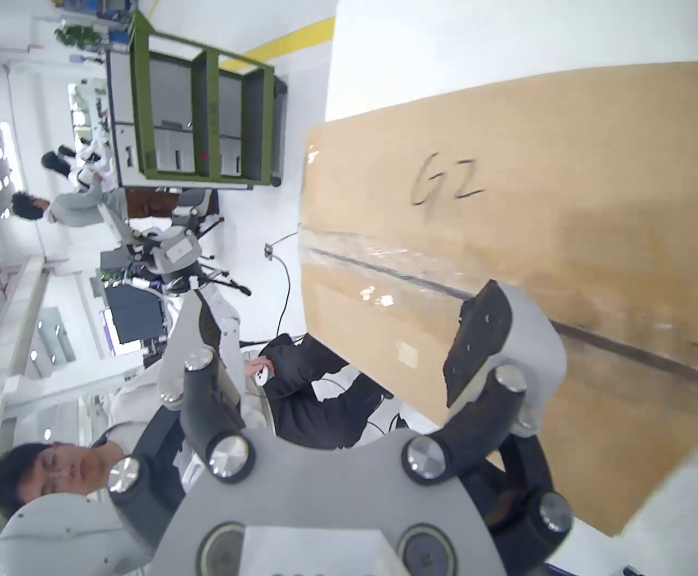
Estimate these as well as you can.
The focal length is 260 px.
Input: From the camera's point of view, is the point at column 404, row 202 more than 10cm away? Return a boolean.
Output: true
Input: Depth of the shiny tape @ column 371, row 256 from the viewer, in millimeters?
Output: about 227mm
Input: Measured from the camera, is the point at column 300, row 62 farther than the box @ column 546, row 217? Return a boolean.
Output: true
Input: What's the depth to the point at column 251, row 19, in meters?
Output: about 1.659m
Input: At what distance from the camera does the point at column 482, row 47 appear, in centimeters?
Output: about 25.0cm
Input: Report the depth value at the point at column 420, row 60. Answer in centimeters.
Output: about 30.4cm
